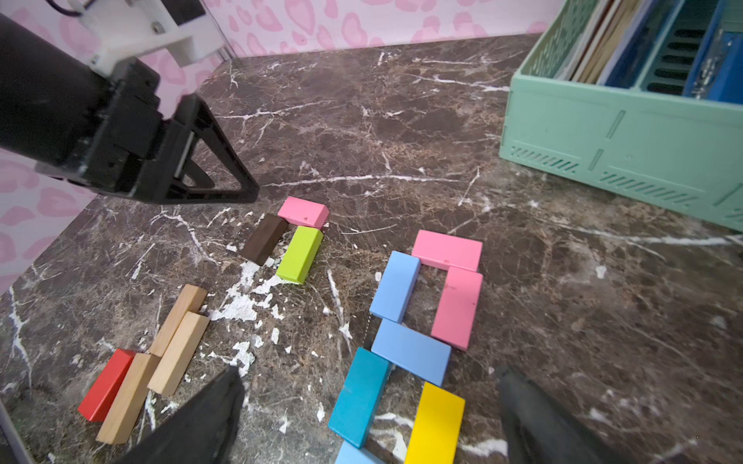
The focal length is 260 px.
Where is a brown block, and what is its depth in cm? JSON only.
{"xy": [192, 295], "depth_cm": 30.8}
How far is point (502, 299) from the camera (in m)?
0.23
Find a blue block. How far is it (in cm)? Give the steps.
Location: (390, 300)
Edges: (384, 318), (407, 254)
Size in pixels = sqrt((407 - 384)^2 + (318 - 254)^2) = 68 px
True size: about 6.0 cm
Distance from the camera = focal length * true size / size in pixels = 260 * 6.0 / 68 = 22.9 cm
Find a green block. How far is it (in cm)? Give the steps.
Location: (298, 260)
Edges: (288, 280), (311, 227)
Size in pixels = sqrt((311 - 288)^2 + (280 - 227)^2) = 58 px
True size: about 6.1 cm
Distance from the camera = focal length * true size / size in pixels = 260 * 6.1 / 58 = 27.3 cm
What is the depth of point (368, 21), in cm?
50.9
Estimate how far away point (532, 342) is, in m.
0.20
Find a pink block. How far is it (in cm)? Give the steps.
Location: (460, 295)
Edges: (448, 344), (466, 270)
Size in pixels = sqrt((466 - 448)^2 + (344 - 270)^2) = 76 px
True size: about 6.1 cm
Distance from the camera = focal length * true size / size in pixels = 260 * 6.1 / 76 = 20.9 cm
